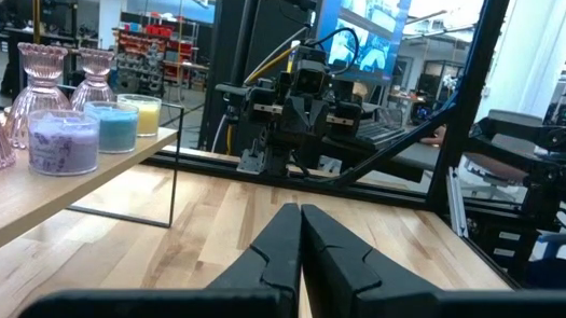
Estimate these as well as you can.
Okay, how far behind point [356, 263] does point [549, 87] sit? (in millimetres)
3199 mm
which one closer to camera, point [507, 43] or point [140, 25]?
point [507, 43]
Is point [240, 232] nearer the camera than point [122, 154] is?
no
What is the true 3D distance from point [240, 232] to point [307, 104]? (in millimetres)
234 mm
Between point [507, 43] and point [549, 87], how far is it? (in millimetres)
559 mm
Determine the distance from point [356, 263] to point [122, 154]. (in millimetres)
335 mm
Looking at this photo, what's the depth of point [307, 104]? (in millimetres)
583 mm
